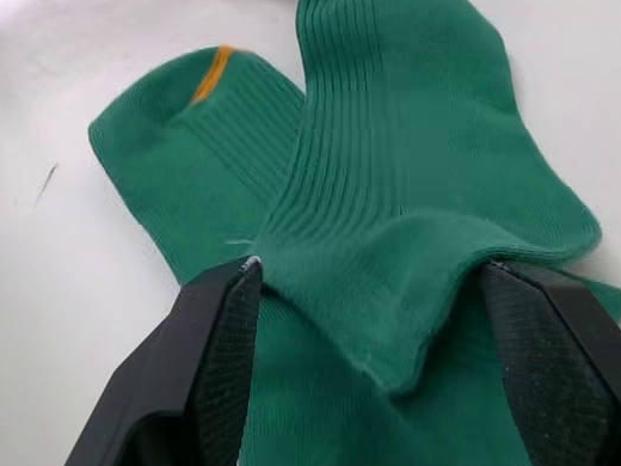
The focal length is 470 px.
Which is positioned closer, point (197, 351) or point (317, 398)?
point (197, 351)

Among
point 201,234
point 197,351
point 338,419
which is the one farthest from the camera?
point 201,234

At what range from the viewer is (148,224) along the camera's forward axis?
5.95 inches

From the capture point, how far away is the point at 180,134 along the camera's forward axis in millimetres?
167

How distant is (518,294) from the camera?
8.2 cm

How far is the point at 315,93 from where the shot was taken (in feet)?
0.520

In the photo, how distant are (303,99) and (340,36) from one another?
0.086 ft

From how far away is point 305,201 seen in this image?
0.445ft

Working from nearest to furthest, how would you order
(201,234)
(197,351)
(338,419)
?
(197,351), (338,419), (201,234)

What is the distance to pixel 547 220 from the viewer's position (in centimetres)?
12.5

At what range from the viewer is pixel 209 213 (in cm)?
14.5

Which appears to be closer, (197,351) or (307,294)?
(197,351)

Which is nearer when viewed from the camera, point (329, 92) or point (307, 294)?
point (307, 294)

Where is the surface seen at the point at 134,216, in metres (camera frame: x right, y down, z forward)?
(-0.058, -0.005, 0.156)

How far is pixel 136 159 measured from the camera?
0.164 meters

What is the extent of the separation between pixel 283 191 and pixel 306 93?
0.042 m

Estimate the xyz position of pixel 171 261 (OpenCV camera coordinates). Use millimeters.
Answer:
(-41, 8, 142)

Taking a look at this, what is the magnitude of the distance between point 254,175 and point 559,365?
0.105 m

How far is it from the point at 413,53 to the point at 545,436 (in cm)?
12.8

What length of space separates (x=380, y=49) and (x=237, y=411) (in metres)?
0.129

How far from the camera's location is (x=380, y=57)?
159 millimetres

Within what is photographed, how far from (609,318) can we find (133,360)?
7.1 centimetres

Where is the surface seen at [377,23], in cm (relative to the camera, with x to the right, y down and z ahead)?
(2.3, -7.3, 16.0)
